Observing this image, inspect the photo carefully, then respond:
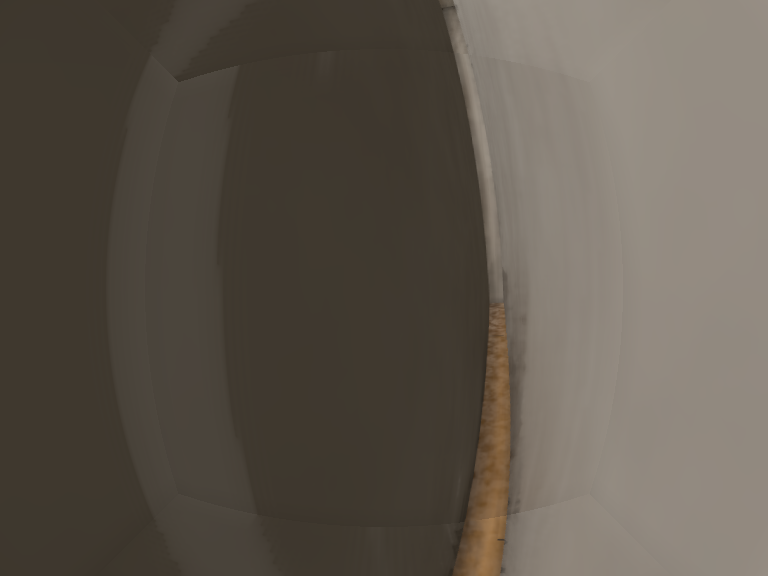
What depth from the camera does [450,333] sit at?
1.238 ft

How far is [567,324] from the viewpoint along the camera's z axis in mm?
215

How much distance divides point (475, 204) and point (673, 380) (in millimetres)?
1304

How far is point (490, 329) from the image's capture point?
6.424 ft

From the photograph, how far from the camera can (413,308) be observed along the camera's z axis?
220 mm

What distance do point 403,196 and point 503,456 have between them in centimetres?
102.0

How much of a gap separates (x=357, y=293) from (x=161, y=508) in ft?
0.365

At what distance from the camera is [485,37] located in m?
0.460

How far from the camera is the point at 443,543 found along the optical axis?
348 mm

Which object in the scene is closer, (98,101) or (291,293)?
(98,101)

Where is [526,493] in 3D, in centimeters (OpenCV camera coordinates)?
(22.2, 32.0, 36.2)

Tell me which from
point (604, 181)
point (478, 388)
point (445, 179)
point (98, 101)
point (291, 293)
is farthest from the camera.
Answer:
point (478, 388)

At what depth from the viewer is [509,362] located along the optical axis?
137.9 cm

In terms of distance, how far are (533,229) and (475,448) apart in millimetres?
765

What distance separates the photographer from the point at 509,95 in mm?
373

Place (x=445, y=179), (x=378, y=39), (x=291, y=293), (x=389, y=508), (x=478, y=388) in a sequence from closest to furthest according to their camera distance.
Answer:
(x=291, y=293), (x=389, y=508), (x=378, y=39), (x=445, y=179), (x=478, y=388)

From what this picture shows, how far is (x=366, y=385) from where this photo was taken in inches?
5.46

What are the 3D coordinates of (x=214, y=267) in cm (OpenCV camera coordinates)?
(-4.0, -0.5, 6.4)

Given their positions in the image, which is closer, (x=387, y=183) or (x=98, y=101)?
(x=98, y=101)

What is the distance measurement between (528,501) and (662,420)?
0.392 meters

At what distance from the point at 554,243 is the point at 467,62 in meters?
2.543

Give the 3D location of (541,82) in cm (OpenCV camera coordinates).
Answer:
(12.5, -16.3, 18.0)

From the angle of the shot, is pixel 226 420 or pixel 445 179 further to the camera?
pixel 445 179
